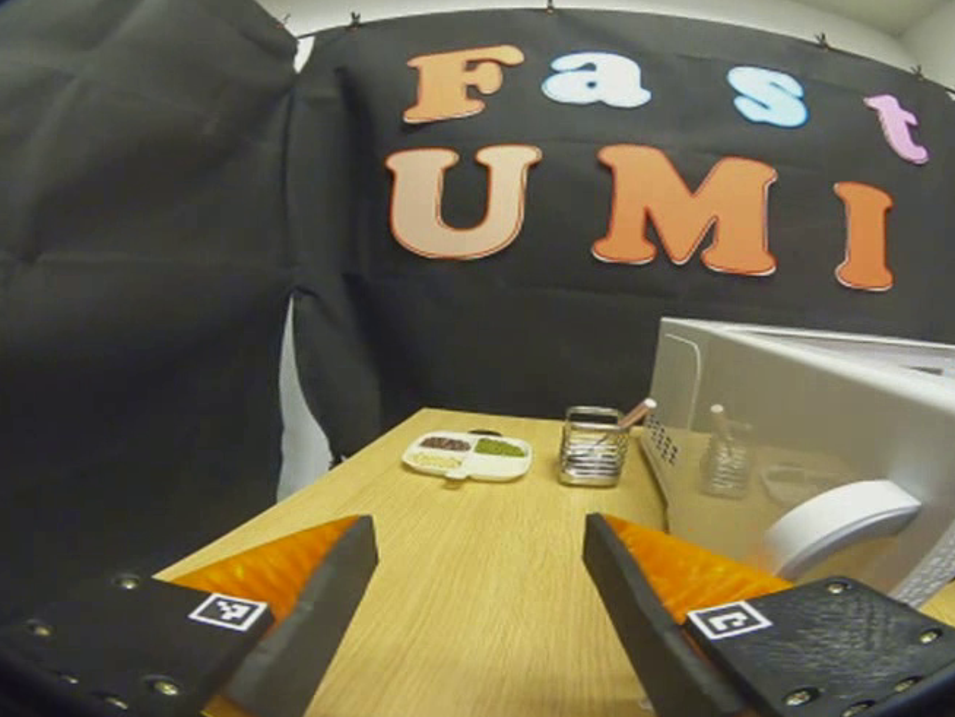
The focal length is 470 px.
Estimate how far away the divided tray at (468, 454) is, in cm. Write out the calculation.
Real span ≈ 17.8 cm
Edge pixels: (403, 454), (532, 458)
Span in the image = √((532 - 403)² + (458 - 454)²) = 129 px
Depth = focal length · real span / span in the image = 470 · 17.8 / 129 = 64.9 cm
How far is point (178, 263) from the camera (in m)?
0.74
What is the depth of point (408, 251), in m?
0.96
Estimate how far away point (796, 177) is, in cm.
75.2
